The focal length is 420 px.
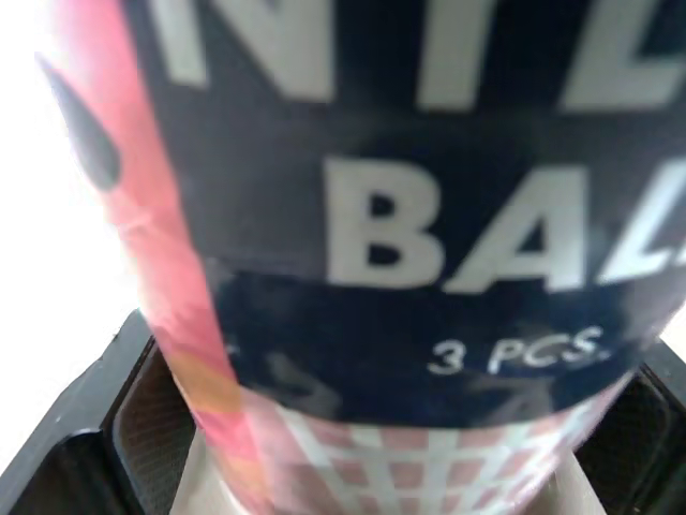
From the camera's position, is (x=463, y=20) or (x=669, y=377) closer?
(x=463, y=20)

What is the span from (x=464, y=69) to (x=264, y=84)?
0.01 m

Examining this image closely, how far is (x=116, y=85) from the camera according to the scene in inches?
1.42

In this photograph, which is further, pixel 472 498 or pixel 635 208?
pixel 472 498

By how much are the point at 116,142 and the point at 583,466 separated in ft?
0.27

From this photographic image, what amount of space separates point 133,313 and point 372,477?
0.145 feet

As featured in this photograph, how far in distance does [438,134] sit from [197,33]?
0.02m

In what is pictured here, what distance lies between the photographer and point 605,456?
64mm

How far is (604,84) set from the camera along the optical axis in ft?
0.10

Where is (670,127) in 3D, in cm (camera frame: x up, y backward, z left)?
(1.0, -3.3, -2.6)

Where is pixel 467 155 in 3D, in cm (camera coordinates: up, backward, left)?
(0.8, -3.3, -1.0)

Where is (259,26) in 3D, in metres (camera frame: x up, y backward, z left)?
(0.016, -0.030, 0.006)

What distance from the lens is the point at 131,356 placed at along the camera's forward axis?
0.06 metres

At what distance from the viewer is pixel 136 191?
0.136ft

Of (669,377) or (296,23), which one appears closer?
(296,23)

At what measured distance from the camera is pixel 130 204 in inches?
1.69

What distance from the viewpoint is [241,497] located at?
6.8 centimetres

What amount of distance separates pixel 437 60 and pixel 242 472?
0.06 meters

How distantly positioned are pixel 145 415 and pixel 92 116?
0.139 feet

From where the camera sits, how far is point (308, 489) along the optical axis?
57 millimetres

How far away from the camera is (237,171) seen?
3.7cm
